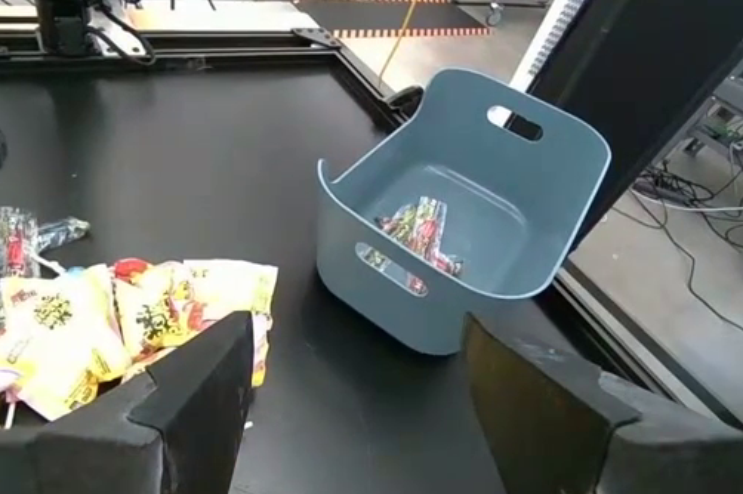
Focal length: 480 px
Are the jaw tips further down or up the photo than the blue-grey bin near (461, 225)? down
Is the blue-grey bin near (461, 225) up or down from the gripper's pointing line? down
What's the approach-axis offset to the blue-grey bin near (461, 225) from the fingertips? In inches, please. 15.8
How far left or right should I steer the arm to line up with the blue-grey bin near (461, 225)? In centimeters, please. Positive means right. 15.0
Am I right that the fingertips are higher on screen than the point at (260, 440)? yes
